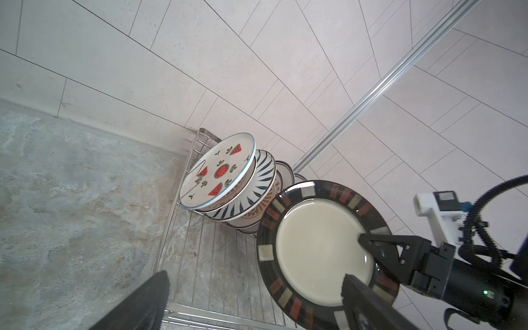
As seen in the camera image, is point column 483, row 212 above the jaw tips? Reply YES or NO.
YES
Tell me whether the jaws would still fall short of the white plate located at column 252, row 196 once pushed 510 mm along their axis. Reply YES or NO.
NO
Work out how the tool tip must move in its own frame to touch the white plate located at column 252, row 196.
left 3 mm, then down 123 mm, then forward 267 mm
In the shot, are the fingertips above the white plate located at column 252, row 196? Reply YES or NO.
NO
